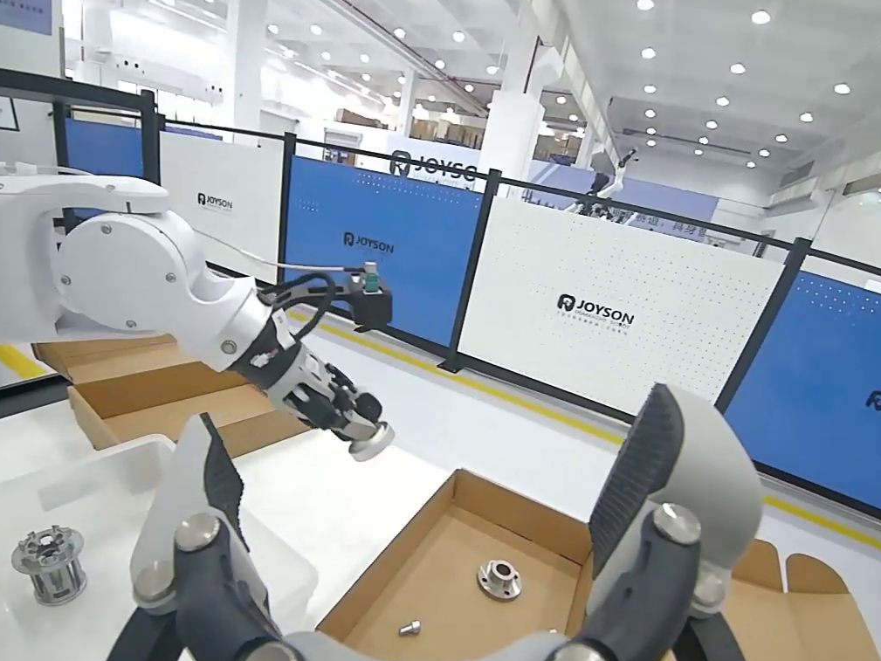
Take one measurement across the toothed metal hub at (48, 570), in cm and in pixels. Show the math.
Actual span ≈ 7.0 cm
Edge pixels: (46, 529), (51, 605)
Apparent span = √((51 − 46)² + (605 − 529)²) = 76 px
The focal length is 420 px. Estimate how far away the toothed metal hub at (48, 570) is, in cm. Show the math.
Distance = focal length × actual span / apparent span = 420 × 7.0 / 76 = 38.7 cm
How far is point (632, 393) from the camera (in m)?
1.47
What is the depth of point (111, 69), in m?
4.40
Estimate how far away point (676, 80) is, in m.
4.29
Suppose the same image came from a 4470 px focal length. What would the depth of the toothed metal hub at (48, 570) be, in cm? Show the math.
Distance = focal length × actual span / apparent span = 4470 × 7.0 / 76 = 411.7 cm
